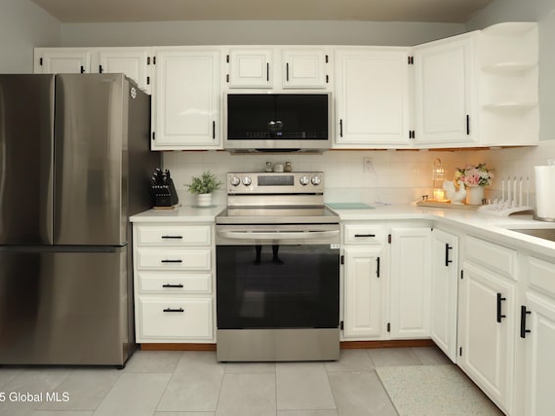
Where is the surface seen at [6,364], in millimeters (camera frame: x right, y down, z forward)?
(-1668, 967, 2515)

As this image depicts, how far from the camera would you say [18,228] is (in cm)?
243

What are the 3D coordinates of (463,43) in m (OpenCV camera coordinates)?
(1.23, -1.09, 2.66)

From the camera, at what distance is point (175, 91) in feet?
9.64

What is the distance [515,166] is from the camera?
2.74 m

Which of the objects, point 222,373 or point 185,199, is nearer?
point 222,373

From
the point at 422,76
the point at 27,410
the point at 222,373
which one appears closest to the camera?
the point at 27,410

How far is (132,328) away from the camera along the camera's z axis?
8.63 feet

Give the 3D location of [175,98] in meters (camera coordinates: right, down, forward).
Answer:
(-0.74, -0.79, 2.94)

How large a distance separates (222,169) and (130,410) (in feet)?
6.09

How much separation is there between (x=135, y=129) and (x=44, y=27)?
4.06 ft

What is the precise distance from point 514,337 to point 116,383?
6.79ft

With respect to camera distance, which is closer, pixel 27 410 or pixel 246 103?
pixel 27 410

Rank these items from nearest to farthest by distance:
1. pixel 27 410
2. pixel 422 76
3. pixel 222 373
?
pixel 27 410 → pixel 222 373 → pixel 422 76

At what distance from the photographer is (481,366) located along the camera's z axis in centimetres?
203

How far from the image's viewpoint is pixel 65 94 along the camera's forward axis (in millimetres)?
2401

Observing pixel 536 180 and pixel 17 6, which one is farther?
pixel 17 6

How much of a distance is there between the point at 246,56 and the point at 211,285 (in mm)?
1635

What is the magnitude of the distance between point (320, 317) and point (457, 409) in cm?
89

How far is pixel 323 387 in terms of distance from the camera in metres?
2.26

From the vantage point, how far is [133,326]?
8.67 ft

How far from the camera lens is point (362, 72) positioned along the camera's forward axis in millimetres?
2933

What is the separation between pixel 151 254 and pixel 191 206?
0.72 metres
